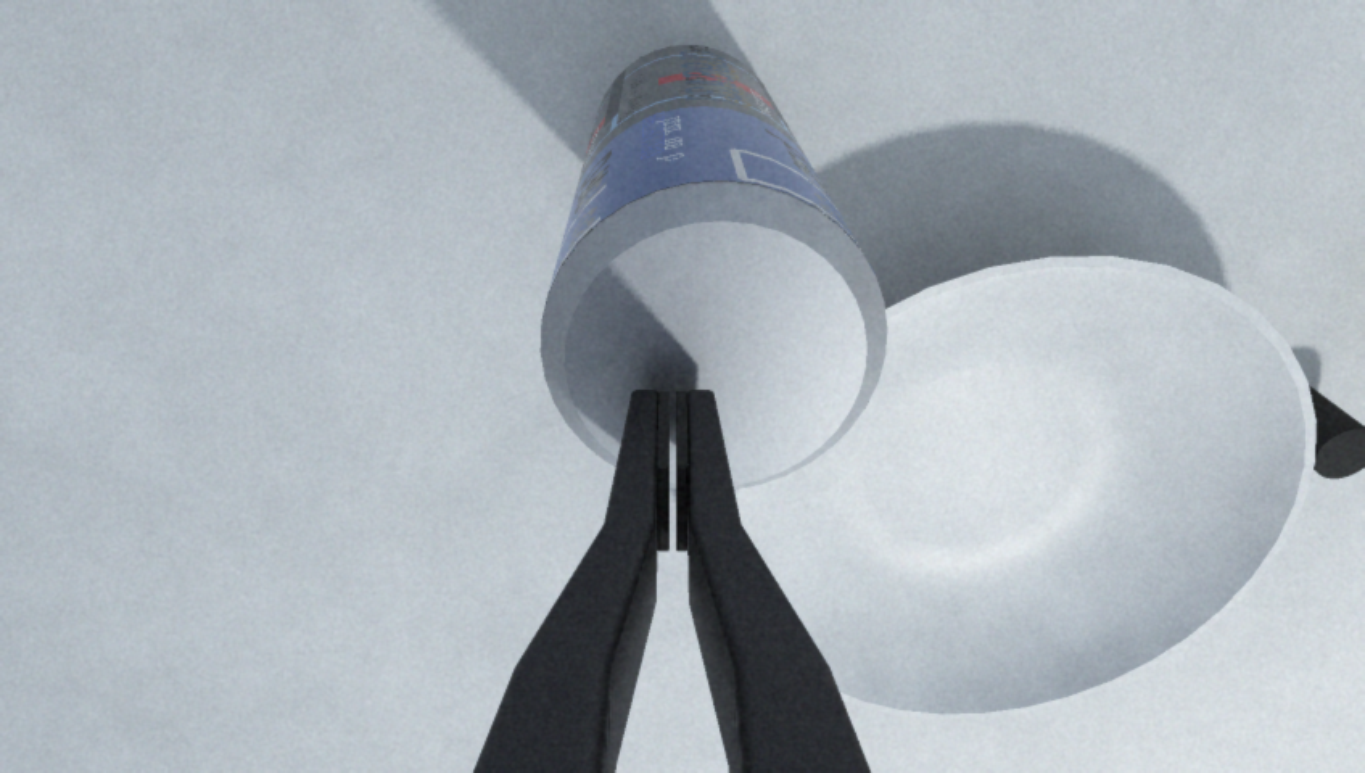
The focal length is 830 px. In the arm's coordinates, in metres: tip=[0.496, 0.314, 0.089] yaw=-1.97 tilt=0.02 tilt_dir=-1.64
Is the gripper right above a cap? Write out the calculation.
Cap: at (1336, 440)
Spot straight below the gripper: (672, 419)
Offset right in the picture ~ 0.215 m
Offset up in the picture ~ -0.079 m
Picture right, in the arm's axes = (cos(yaw), sin(yaw)) = (cos(-1.97), sin(-1.97)) = (-0.389, -0.921)
Picture up, in the arm's axes = (-sin(yaw), cos(yaw)) = (0.921, -0.389)
Move = offset right * picture right + offset up * picture up = 0.215 * (-0.389, -0.921) + (-0.079) * (0.921, -0.389) = (-0.156, -0.167) m
Goal = tip + move = (0.496, 0.314) + (-0.156, -0.167) = (0.340, 0.147) m
Distance to move = sqrt((-0.156)**2 + (-0.167)**2) = 0.229 m
Lined up (within 0.02 m)? 0.229 >= 0.02, so no
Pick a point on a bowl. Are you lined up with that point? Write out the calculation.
Bowl: at (1042, 487)
Spot straight below the gripper: (672, 419)
Offset right in the picture ~ 0.137 m
Offset up in the picture ~ -0.115 m
Picture right, in the arm's axes = (cos(yaw), sin(yaw)) = (cos(-1.97), sin(-1.97)) = (-0.389, -0.921)
Picture up, in the arm's axes = (-sin(yaw), cos(yaw)) = (0.921, -0.389)
Move = offset right * picture right + offset up * picture up = 0.137 * (-0.389, -0.921) + (-0.115) * (0.921, -0.389) = (-0.159, -0.081) m
Goal = tip + move = (0.496, 0.314) + (-0.159, -0.081) = (0.337, 0.233) m
Distance to move = sqrt((-0.159)**2 + (-0.081)**2) = 0.178 m
Lined up (within 0.02 m)? 0.178 >= 0.02, so no
